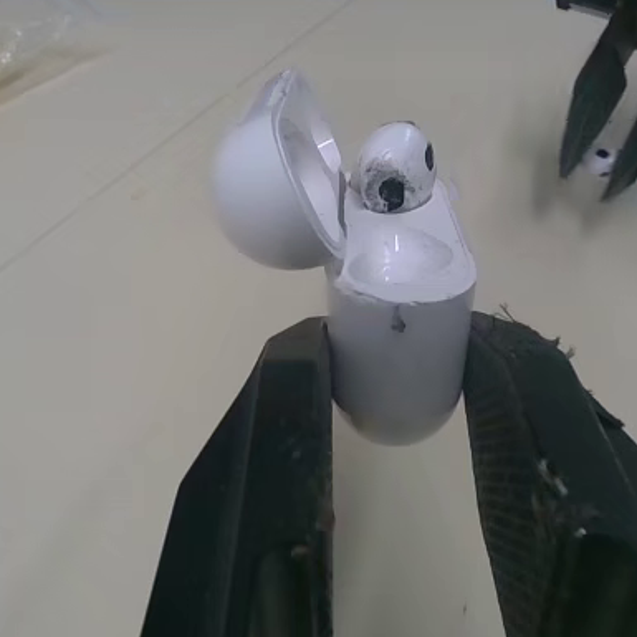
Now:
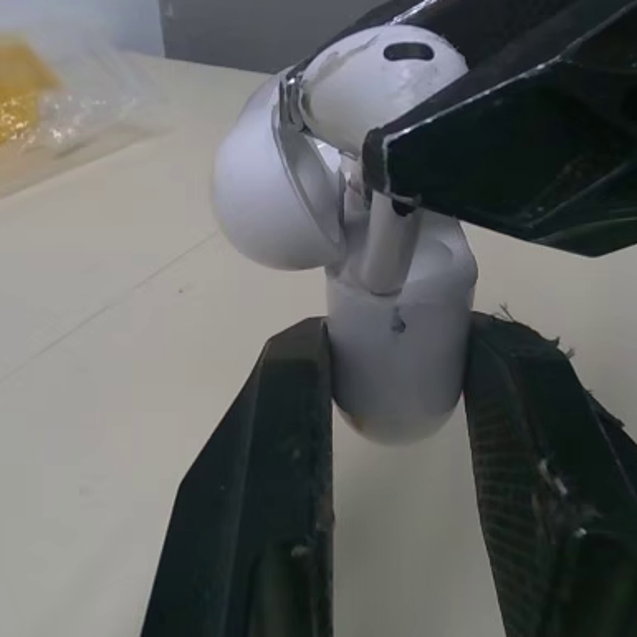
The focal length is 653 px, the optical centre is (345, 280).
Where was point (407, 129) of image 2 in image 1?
moved
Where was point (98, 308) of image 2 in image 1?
[48, 225]
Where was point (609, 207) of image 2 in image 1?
moved
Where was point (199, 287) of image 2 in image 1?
[148, 195]
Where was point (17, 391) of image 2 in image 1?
out of view
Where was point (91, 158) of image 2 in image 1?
[30, 84]
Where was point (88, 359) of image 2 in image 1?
[42, 273]
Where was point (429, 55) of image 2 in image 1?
moved
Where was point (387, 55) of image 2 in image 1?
moved
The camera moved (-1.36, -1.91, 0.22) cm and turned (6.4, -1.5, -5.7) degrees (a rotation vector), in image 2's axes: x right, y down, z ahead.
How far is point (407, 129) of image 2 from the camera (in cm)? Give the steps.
Match in image 1: it moved, so can't triangulate
Depth by eye: about 6.1 cm
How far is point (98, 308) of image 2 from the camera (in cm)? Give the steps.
Match in image 1: (48, 225)
Lens distortion: small
Without the rotation = (48, 225) rotated by (-6.4, 1.5, 5.7) degrees = (73, 270)
Disparity in y = 270 - 308 = -38 px
Pixels from centre = 270 - 280 = -10 px
Depth = (focal length * move down - pixels from centre * move ahead) / disparity = (653 * (-1.91) - (-10) * 0.22) / (-38) = (-1247.23 - (-2.2)) / (-38) = -1245.03 / (-38) = 32.8 cm
